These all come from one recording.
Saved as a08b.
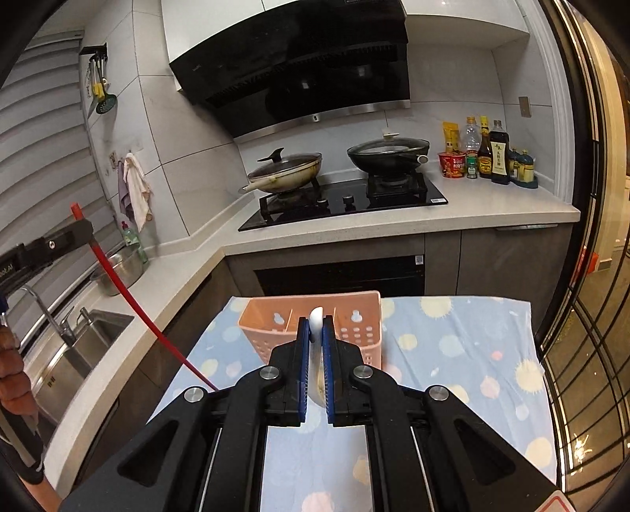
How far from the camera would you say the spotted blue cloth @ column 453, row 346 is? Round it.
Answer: Roughly 14 inches from the viewpoint.
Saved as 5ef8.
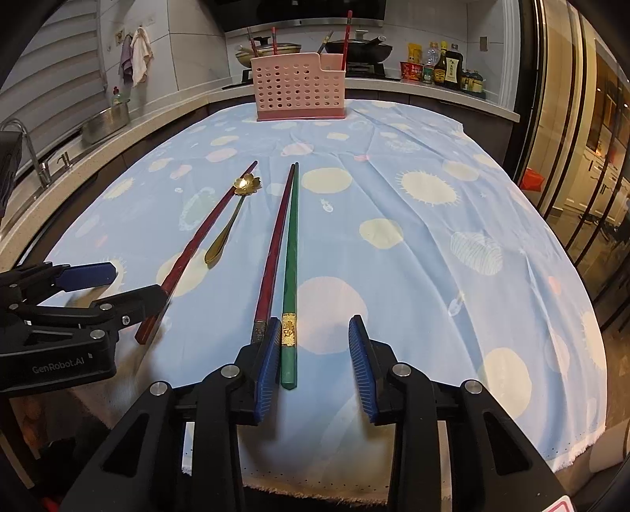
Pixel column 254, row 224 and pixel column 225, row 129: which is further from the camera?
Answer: Looks like pixel column 225, row 129.
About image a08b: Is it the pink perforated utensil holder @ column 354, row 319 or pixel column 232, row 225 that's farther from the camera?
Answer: Pixel column 232, row 225 is the farther one.
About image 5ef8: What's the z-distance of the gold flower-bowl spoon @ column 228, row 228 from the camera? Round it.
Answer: Depth: 7 inches.
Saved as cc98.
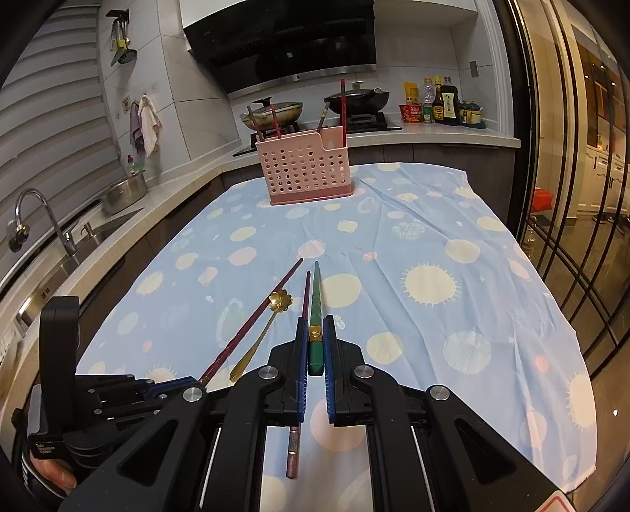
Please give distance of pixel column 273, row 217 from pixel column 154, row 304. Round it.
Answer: That's roughly 11 inches.
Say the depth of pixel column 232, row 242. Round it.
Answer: 17 inches or so.
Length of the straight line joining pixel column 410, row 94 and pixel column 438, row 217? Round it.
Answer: 47 inches or so.
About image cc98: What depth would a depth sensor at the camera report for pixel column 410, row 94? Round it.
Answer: The camera is 43 inches from pixel column 410, row 94.
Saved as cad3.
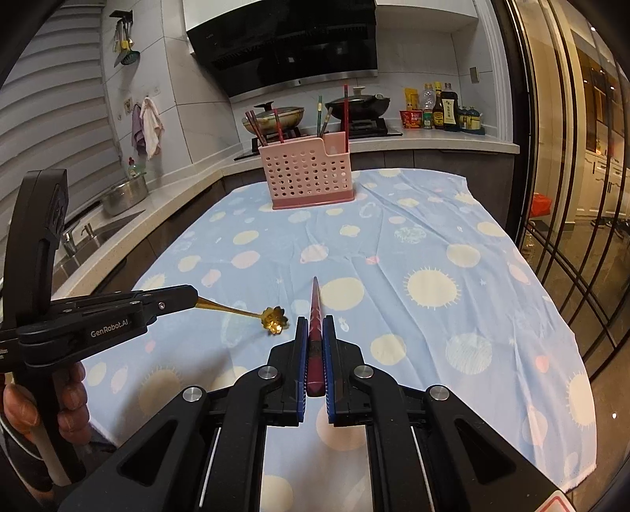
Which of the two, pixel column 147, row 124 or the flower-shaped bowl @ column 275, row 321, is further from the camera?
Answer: Pixel column 147, row 124 is further away.
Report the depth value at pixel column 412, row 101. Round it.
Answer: 44 inches from the camera.
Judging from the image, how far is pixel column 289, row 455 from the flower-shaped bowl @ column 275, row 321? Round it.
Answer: Close to 6 inches.
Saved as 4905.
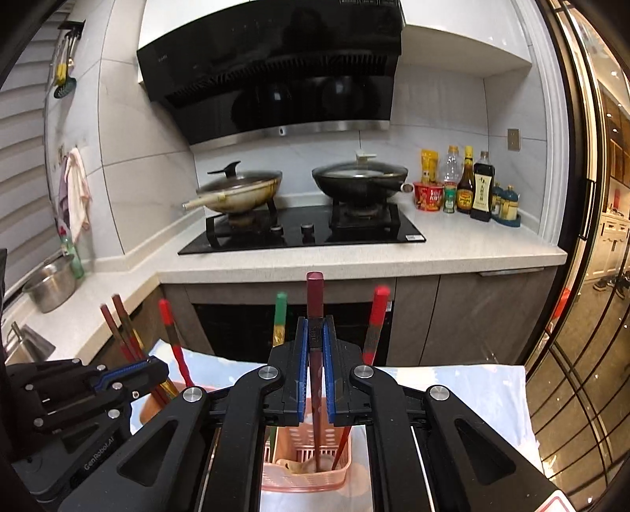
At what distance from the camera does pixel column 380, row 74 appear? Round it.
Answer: I'd estimate 26 inches.
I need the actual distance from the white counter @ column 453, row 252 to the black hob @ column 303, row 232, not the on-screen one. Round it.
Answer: Around 17 inches.
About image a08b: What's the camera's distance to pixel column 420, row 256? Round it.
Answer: Estimated at 28 inches.
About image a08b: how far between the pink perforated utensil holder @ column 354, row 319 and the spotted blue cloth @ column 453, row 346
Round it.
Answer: Somewhere around 7 inches.
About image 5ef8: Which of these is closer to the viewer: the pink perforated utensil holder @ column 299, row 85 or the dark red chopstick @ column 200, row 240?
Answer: The nearer one is the dark red chopstick.
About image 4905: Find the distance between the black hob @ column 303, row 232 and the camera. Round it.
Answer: About 28 inches.
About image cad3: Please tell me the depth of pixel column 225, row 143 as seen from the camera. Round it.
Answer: The depth is 48 inches.
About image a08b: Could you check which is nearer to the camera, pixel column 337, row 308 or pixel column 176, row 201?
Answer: Going with pixel column 337, row 308.
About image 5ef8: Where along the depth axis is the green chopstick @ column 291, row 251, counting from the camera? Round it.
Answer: Approximately 7 inches.
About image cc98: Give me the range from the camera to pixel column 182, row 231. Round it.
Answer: The camera is 21 inches from pixel column 182, row 231.
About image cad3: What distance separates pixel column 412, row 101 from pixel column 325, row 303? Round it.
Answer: My estimate is 55 inches.
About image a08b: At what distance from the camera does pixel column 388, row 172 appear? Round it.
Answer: Approximately 32 inches.
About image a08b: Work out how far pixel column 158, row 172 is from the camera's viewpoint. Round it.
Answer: I'd estimate 28 inches.
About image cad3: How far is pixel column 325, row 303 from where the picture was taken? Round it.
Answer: Estimated at 11 inches.
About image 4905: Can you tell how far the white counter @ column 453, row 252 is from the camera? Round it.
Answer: About 22 inches from the camera.
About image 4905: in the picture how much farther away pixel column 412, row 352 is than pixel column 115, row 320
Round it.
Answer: That's about 11 inches.
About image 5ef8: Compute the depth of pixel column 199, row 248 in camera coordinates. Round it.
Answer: The depth is 7 inches.
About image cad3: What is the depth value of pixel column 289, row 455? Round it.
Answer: Depth: 6 inches.
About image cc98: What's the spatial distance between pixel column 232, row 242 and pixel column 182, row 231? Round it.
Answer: roughly 8 inches
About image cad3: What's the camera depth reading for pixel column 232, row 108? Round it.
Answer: Estimated at 50 inches.
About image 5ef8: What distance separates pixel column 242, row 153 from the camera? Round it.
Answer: I'd say 12 inches.
